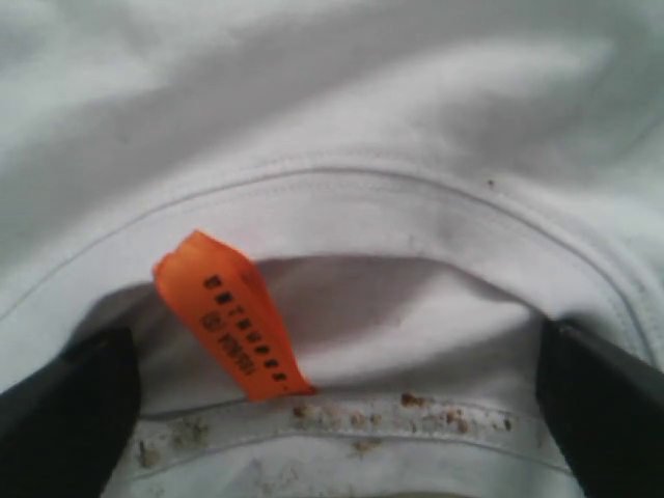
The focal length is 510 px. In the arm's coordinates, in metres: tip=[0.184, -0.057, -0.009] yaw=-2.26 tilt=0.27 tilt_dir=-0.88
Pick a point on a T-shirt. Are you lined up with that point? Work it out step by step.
T-shirt: at (503, 155)
Where the gripper would land: (337, 362)
Offset right in the image ≈ 0.035 m
Offset up in the image ≈ 0.048 m
Image right, in the arm's axes = (cos(yaw), sin(yaw)) = (cos(-2.26), sin(-2.26)) = (-0.636, -0.772)
Image up, in the arm's axes = (-sin(yaw), cos(yaw)) = (0.772, -0.636)
Move = offset right · image right + offset up · image up = 0.035 · (-0.636, -0.772) + 0.048 · (0.772, -0.636) = (0.015, -0.058) m
New position = tip + move = (0.184, -0.057) + (0.015, -0.058) = (0.199, -0.115) m
Distance to move = √(0.015² + (-0.058)²) = 0.060 m
Lined up (within 0.02 m)? 0.060 ≥ 0.02, so no
